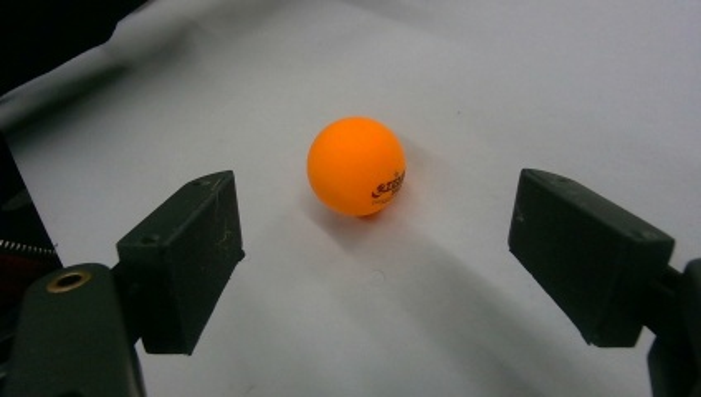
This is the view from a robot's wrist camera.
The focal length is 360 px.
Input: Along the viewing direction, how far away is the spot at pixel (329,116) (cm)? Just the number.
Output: 19.3
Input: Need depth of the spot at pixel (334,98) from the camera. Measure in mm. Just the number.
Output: 200
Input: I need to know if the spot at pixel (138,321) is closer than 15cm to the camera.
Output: yes
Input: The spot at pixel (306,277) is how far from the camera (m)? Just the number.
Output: 0.147
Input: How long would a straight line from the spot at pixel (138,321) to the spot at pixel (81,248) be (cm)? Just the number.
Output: 15.4
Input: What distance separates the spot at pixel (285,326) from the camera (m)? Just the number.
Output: 0.138
